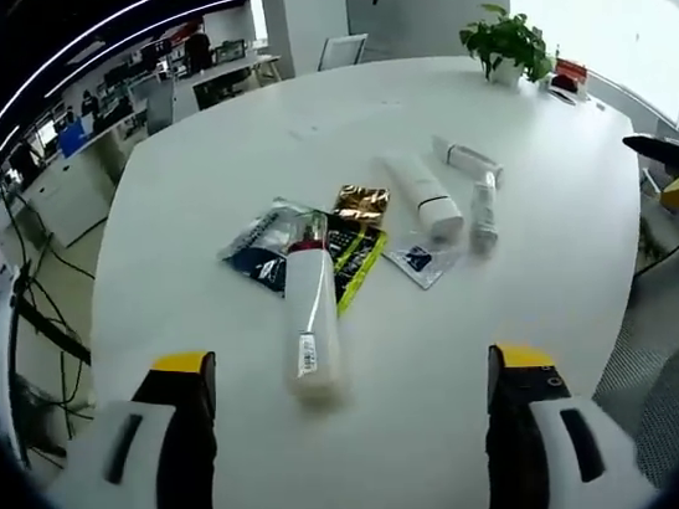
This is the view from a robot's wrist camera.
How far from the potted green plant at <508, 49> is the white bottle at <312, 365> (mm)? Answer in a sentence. Between the white bottle at <312, 365> and the potted green plant at <508, 49>, the distance is 1052 mm.
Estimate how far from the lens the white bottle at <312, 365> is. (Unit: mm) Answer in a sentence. Along the camera's viewing axis, the white bottle at <312, 365> is 158 mm out.
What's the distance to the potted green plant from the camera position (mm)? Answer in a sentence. The distance from the camera to the potted green plant is 633 mm.
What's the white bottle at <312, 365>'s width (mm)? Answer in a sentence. The real width of the white bottle at <312, 365> is roughly 38 mm.
